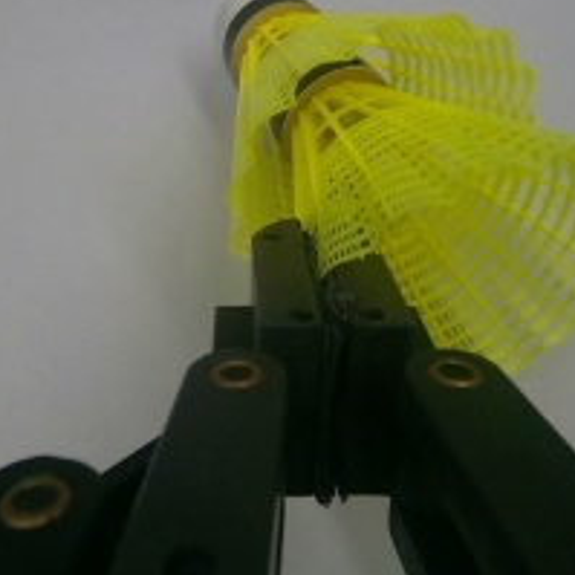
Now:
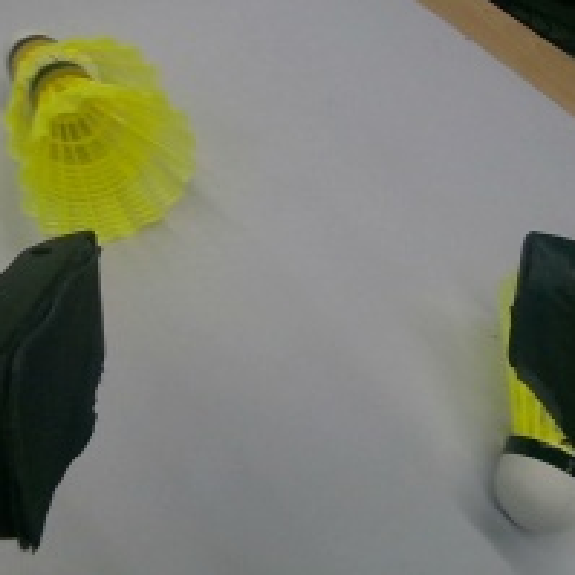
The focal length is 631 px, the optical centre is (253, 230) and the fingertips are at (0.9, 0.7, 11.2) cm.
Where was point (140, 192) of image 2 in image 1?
[479, 306]
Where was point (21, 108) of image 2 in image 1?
[265, 133]
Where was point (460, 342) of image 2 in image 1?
out of view
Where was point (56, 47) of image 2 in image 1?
[327, 26]
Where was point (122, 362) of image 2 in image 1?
out of view
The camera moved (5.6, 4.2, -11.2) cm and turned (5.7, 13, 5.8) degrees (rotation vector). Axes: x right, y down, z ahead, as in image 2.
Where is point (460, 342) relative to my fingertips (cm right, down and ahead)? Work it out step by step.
In image 1: out of view, so can't triangulate
Estimated depth ~ 24.4 cm
Right of the camera = (x - centre x) * depth / focal length = (460 - 253) * 24.4 / 631 = 8.0 cm
Down from the camera = (y - centre y) * depth / focal length = (342 - 230) * 24.4 / 631 = 4.3 cm
Offset = (right, down, depth) - fingertips = (8.0, 4.3, 24.4) - (0.9, 0.7, 11.2) = (7.1, 3.6, 13.2) cm
Would closing now pinch that exact spot? no
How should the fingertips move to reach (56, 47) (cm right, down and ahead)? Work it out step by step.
In image 1: (327, 26)
Lens distortion: small
Without the rotation = (327, 26) rotated by (-5.7, -13, -5.8) degrees = (166, 94)
Disparity in x = 166 - 56 = 110 px
Pixels from centre = 166 - 253 = -87 px
Depth = (focal length * move right - pixels from centre * move ahead) / disparity = (631 * 5.6 - (-87) * (-11.2)) / 110 = (3533.6 - 974.4) / 110 = 2559.2 / 110 = 23.3 cm
Right of the camera = (x - centre x) * depth / focal length = (56 - 253) * 23.3 / 631 = -7.3 cm
Down from the camera = (y - centre y) * depth / focal length = (47 - 230) * 23.3 / 631 = -6.8 cm
Offset = (right, down, depth) - fingertips = (-7.3, -6.8, 23.3) - (0.9, 0.7, 11.2) = (-8.2, -7.5, 12.1) cm
Would closing now pinch that exact spot? no
